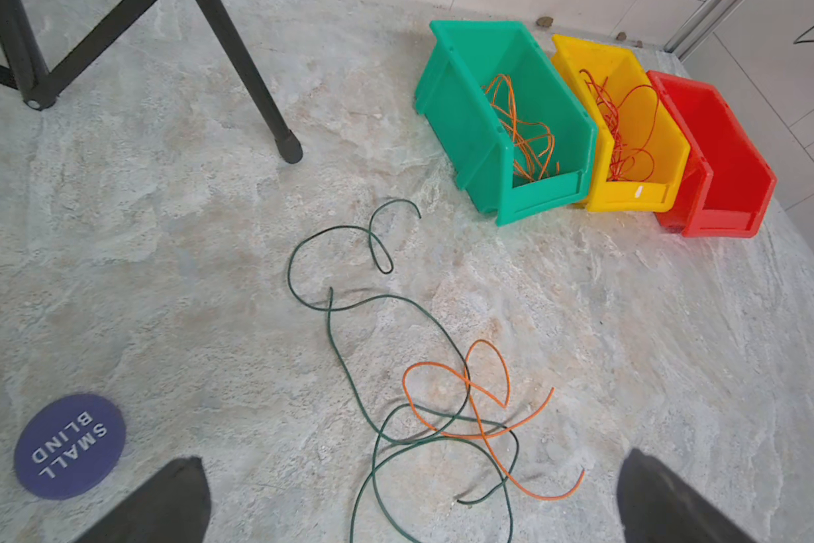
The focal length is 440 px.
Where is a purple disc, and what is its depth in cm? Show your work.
Location: (69, 447)
Opposite edges: (36, 413), (102, 479)
Apparent size = sqrt((102 - 36)**2 + (479 - 413)**2) = 93 px
Physical size ~ 4.7 cm
Depth = focal length * physical size / apparent size = 440 * 4.7 / 93 = 22.2 cm
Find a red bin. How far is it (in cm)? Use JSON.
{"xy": [726, 185], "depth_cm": 52.5}
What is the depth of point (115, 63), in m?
0.355
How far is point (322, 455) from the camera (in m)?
0.272
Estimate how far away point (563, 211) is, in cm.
46.0
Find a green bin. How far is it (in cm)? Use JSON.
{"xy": [479, 49], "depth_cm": 45.1}
